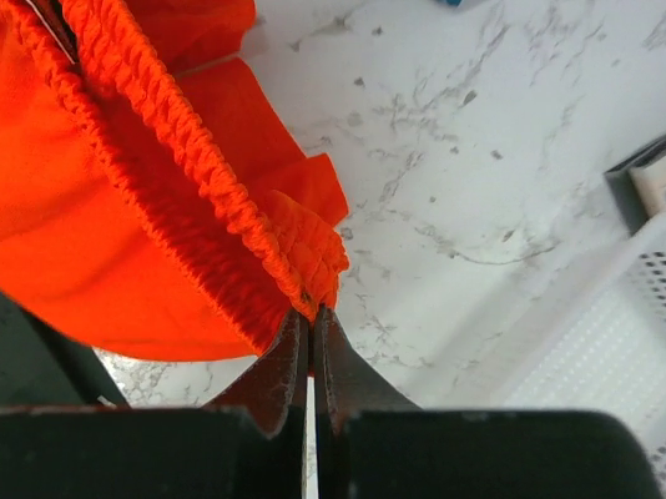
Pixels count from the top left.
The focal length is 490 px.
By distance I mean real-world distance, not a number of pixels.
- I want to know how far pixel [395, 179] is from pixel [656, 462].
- 38.4 cm
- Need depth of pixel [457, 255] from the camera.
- 44.1 cm
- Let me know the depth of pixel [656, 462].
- 48.3 cm
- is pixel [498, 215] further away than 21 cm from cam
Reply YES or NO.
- YES
